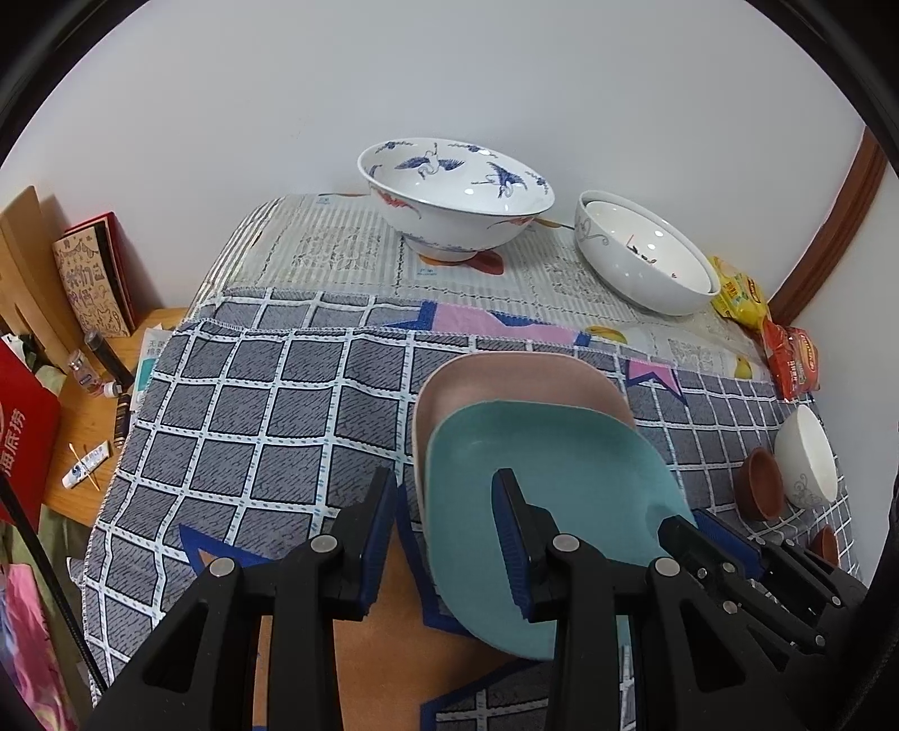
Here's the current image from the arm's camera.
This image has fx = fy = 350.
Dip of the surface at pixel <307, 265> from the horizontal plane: 0 deg
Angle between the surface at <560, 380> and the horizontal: 36 deg
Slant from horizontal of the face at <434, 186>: 48 deg
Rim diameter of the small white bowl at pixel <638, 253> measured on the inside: 19 cm
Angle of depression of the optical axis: 49 deg
